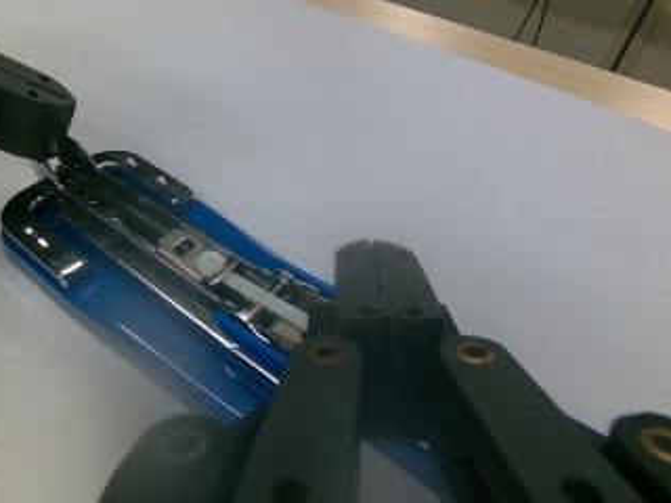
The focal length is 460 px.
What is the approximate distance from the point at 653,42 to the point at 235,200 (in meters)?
1.346

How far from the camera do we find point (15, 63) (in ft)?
0.472

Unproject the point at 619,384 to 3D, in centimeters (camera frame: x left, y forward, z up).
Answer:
(-8.8, 14.2, -4.1)

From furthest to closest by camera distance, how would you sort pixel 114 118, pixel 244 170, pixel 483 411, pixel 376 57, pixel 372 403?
pixel 376 57 → pixel 114 118 → pixel 244 170 → pixel 372 403 → pixel 483 411

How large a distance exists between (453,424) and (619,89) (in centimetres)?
33.8

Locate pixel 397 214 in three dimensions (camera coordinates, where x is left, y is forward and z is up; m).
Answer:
(-0.025, 0.187, 0.015)

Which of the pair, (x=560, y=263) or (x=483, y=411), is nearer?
(x=483, y=411)

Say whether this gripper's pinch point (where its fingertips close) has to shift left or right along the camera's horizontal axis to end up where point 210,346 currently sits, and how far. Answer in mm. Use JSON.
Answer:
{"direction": "left", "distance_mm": 42}

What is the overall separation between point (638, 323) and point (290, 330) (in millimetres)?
128

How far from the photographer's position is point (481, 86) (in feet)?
0.862

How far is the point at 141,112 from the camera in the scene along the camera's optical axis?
0.226 metres

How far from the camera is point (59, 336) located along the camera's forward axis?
140 millimetres

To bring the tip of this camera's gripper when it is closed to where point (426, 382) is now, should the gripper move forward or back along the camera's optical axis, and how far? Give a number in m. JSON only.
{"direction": "back", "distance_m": 0.036}

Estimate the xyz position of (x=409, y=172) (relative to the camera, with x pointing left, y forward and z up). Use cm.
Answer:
(-3.3, 20.6, 3.5)

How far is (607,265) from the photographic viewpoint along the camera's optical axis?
175 millimetres

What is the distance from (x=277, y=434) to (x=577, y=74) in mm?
360

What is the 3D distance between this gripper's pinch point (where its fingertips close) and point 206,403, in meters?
0.054

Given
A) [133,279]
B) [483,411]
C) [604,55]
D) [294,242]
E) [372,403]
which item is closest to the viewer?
[483,411]

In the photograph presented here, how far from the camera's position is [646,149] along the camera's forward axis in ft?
0.755

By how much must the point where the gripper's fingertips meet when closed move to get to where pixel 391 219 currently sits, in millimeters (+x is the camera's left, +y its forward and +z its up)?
(-15, 73, 20)

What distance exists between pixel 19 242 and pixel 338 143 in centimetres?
13.5

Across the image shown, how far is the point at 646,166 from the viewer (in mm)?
221

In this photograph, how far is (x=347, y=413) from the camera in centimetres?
5.6

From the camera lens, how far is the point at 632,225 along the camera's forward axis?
7.56 inches

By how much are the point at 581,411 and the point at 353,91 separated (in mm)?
190

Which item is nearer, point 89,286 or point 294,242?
point 89,286

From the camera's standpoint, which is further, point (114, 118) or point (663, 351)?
point (114, 118)
